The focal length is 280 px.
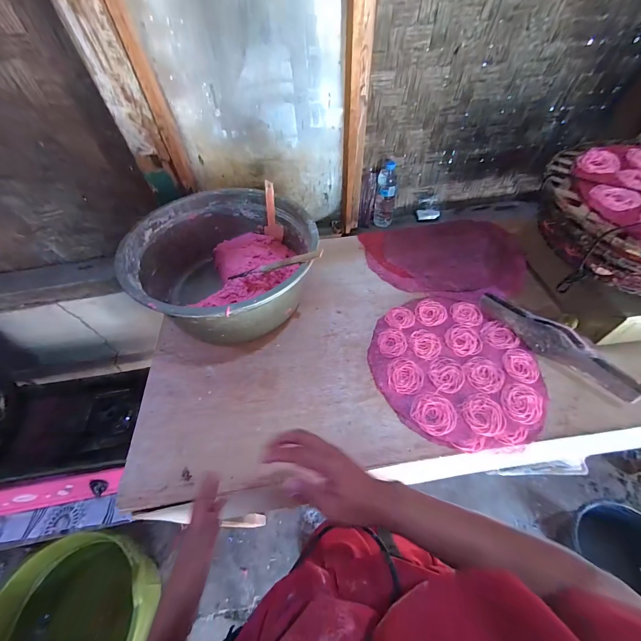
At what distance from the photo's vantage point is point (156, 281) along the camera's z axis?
707mm

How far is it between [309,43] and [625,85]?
98.8cm

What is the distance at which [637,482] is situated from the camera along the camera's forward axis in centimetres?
125.3

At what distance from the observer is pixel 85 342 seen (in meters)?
1.187

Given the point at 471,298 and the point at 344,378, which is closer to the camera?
the point at 344,378

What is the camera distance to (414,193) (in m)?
1.049

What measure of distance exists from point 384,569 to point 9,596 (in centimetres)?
143.6

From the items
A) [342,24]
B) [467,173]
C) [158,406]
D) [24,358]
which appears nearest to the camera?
[158,406]

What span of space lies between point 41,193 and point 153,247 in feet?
1.567

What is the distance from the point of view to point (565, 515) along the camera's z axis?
110.4 centimetres

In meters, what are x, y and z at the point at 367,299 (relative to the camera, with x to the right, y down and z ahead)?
(0.123, -0.055, 0.737)

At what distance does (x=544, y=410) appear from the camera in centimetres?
53.9

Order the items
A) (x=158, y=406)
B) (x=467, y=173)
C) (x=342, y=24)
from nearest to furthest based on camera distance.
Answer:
(x=158, y=406)
(x=342, y=24)
(x=467, y=173)

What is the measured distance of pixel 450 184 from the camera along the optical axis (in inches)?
40.90

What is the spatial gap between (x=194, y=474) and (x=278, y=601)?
0.246 metres

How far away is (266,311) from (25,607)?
54.91 inches

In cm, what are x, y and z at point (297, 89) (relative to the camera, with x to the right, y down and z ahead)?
(-5.8, -57.8, 70.8)

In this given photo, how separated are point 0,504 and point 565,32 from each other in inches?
84.19

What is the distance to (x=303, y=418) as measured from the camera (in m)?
0.556

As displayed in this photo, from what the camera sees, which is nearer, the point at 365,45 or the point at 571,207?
the point at 571,207

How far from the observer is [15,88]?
2.115ft

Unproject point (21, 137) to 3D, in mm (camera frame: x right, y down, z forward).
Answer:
(-771, -472, 728)

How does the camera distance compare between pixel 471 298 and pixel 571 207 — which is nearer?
pixel 571 207
